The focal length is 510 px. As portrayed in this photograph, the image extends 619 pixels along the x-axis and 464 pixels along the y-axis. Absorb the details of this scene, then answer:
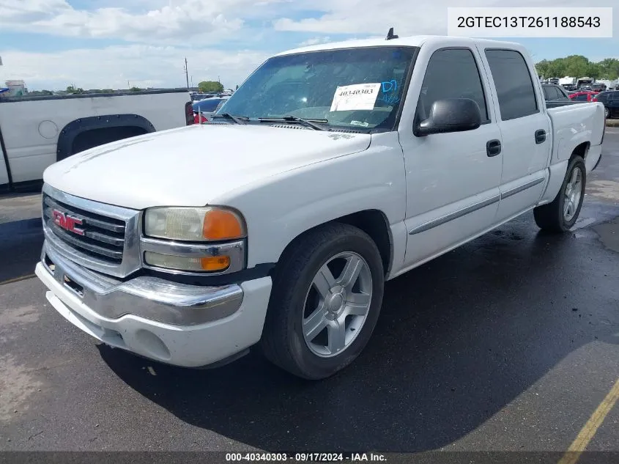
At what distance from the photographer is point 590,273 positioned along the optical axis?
14.9 feet

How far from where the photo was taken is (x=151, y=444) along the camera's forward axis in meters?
2.45

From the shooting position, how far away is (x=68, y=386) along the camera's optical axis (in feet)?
9.61

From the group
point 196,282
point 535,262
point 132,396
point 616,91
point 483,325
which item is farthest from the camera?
point 616,91

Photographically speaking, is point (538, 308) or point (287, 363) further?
point (538, 308)

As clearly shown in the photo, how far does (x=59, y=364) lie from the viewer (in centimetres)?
315

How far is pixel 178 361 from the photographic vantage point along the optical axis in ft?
7.61

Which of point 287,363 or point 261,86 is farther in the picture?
point 261,86

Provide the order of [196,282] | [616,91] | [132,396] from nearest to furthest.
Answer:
[196,282] → [132,396] → [616,91]

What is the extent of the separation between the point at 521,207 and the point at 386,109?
2.04 meters

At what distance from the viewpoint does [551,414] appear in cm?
263

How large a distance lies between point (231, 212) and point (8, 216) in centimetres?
611

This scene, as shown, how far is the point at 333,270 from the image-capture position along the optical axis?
2982 mm

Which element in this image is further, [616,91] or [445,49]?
[616,91]

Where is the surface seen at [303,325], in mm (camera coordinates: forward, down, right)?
(2717, 499, -31)

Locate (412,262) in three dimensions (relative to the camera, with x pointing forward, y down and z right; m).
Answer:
(3.40, 0.21, 0.68)

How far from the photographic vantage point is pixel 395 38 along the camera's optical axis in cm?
370

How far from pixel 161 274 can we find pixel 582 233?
5.07 metres

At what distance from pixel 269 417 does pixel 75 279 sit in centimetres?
122

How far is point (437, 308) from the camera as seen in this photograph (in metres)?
3.85

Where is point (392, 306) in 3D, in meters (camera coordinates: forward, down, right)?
(3.90, 0.57, 0.63)

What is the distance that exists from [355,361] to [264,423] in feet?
2.51

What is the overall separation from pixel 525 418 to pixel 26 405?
8.66 ft
